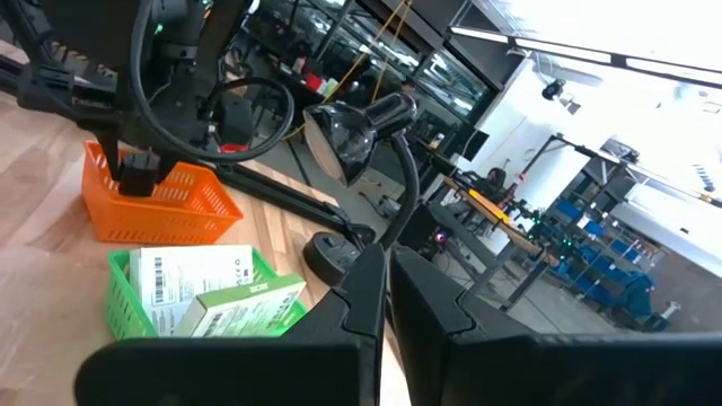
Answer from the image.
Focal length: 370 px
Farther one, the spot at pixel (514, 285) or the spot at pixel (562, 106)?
The spot at pixel (562, 106)
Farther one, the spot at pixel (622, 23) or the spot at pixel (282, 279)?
The spot at pixel (622, 23)
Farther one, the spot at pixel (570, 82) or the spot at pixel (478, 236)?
The spot at pixel (570, 82)
